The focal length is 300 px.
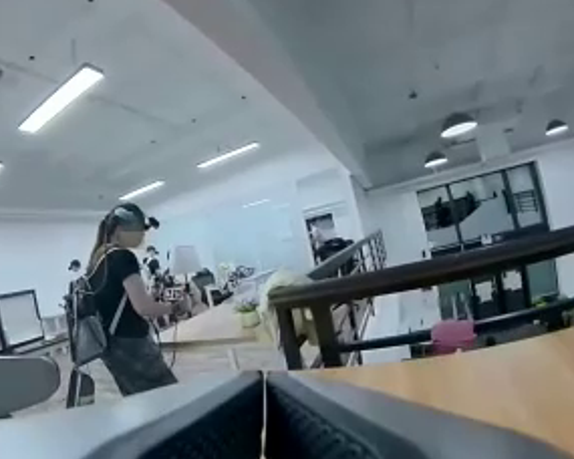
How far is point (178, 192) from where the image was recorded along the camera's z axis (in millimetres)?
6545

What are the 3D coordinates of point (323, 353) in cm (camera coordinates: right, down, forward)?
(13.0, 43.6, 102.2)

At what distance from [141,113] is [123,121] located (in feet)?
1.185

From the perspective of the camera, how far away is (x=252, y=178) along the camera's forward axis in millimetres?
6126

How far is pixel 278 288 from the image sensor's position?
1.075 m

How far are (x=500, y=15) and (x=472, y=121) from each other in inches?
59.22

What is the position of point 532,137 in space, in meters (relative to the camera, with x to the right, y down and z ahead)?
(5.364, -1.946, 5.470)

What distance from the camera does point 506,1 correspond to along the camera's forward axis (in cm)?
274.9

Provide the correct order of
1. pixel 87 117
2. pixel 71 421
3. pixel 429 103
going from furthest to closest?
pixel 429 103 → pixel 87 117 → pixel 71 421

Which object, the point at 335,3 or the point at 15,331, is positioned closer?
the point at 15,331

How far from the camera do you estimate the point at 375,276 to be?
950mm

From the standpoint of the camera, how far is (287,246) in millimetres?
5672

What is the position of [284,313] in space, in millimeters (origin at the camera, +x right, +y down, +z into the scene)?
(-5, 302, 1069)

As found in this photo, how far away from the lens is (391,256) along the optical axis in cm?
659.9

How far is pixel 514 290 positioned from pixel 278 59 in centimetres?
726.7

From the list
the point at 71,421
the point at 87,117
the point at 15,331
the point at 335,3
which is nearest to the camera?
the point at 71,421

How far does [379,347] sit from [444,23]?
4084 millimetres

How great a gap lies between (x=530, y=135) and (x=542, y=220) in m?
1.828

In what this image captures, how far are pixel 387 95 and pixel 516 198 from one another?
3737 millimetres

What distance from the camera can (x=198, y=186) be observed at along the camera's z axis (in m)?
6.451

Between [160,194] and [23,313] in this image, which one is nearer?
[23,313]

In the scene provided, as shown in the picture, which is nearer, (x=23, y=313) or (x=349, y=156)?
(x=23, y=313)

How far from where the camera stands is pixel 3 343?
1714 millimetres
